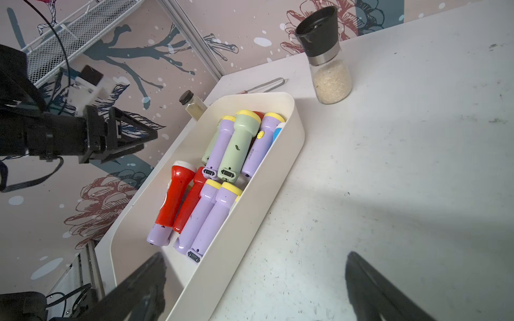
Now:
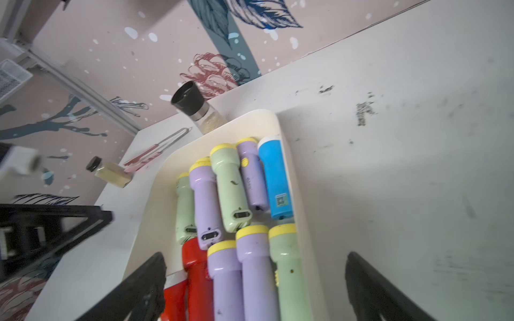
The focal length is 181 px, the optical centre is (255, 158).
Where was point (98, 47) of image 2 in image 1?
out of view
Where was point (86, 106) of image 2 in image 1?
[183, 39]
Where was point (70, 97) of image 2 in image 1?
[172, 27]
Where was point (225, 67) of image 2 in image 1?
[351, 6]
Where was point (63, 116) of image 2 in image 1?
[164, 45]
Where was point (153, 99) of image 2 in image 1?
[245, 42]
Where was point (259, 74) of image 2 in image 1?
[401, 20]
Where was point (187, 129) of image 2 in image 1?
[283, 80]
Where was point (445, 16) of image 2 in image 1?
out of view
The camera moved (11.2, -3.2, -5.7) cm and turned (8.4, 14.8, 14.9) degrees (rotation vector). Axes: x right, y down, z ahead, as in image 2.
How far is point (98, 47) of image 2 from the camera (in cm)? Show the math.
Same point in image 1: out of view, so can't triangulate
Depth by eye ≈ 55.5 cm
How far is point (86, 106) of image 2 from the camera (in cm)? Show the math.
Same point in image 1: (183, 39)
Lens distortion: small, but non-square pixels can throw off triangulation
Depth by eye ≈ 69.0 cm
